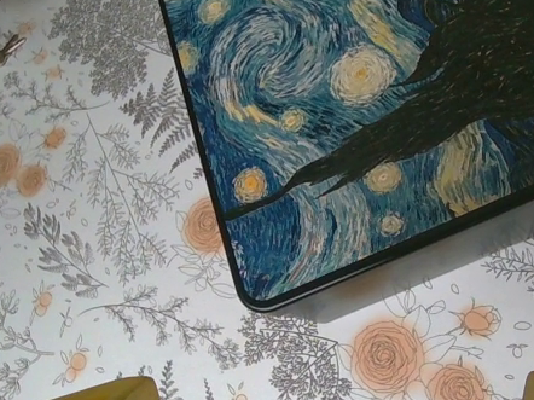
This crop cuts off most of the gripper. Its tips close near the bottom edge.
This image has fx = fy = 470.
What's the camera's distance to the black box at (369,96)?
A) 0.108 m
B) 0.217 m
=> B)
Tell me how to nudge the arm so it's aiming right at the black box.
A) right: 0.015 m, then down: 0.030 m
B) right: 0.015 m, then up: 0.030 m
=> B)
